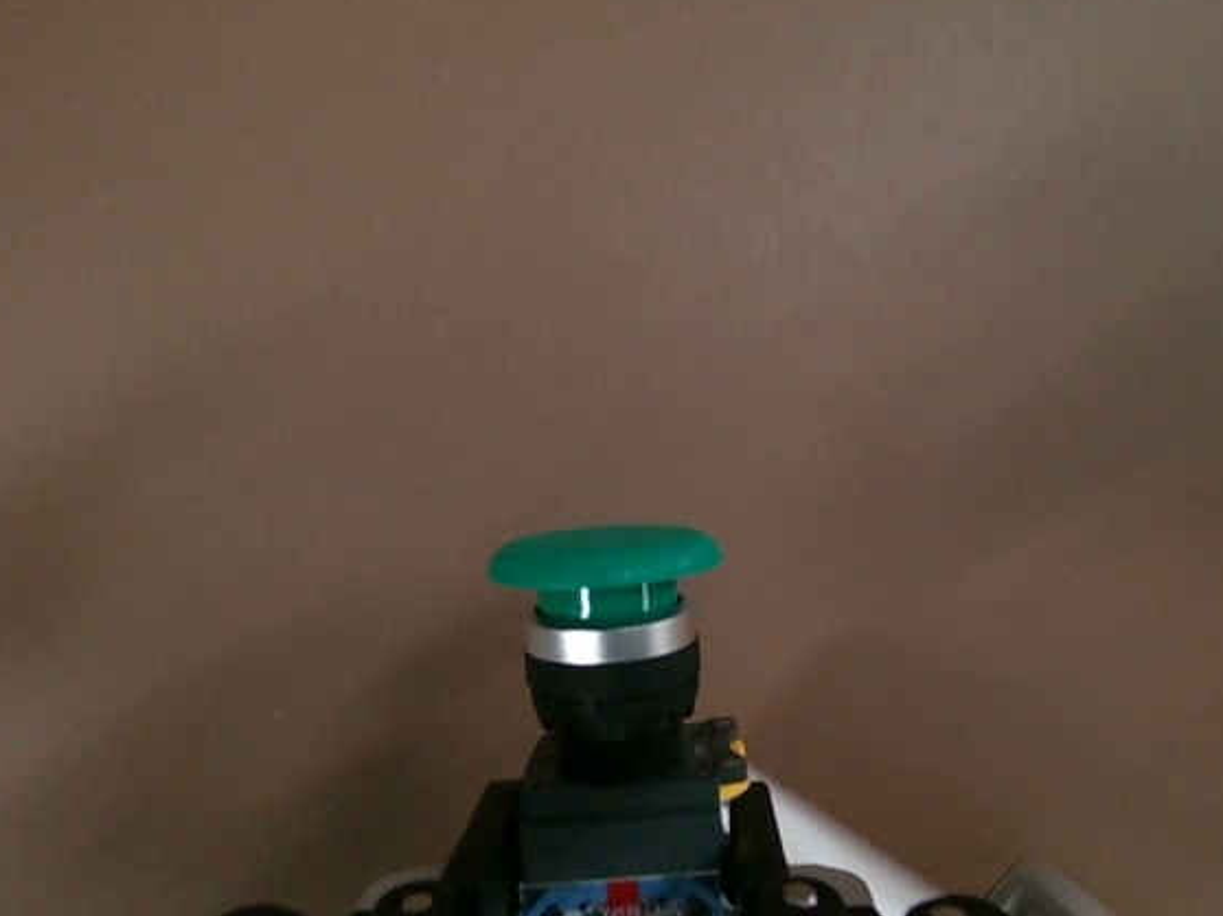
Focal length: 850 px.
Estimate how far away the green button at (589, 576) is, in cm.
13.8
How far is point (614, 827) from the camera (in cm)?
13.4
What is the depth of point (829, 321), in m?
0.31
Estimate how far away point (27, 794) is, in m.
0.32
